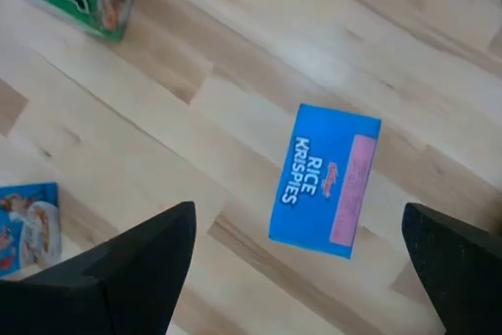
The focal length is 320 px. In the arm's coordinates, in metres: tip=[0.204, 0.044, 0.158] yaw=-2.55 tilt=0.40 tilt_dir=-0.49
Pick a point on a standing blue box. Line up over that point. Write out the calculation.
Standing blue box: at (325, 180)
Going straight down, the gripper lands at: (313, 200)
Error right in the image ≈ 0.005 m
Error up in the image ≈ 0.010 m
Image right, in the arm's axes = (cos(yaw), sin(yaw)) = (cos(-2.55), sin(-2.55)) = (-0.830, -0.558)
Image up, in the arm's axes = (-sin(yaw), cos(yaw)) = (0.558, -0.830)
Move = error right · image right + error up · image up = 0.005 · (-0.830, -0.558) + 0.010 · (0.558, -0.830) = (0.001, -0.011) m
New position = tip + move = (0.204, 0.044) + (0.001, -0.011) = (0.205, 0.033) m
Length of the move = √(0.001² + (-0.011)²) = 0.011 m
Lined up before moving (within 0.02 m)? 0.011 < 0.02, so yes
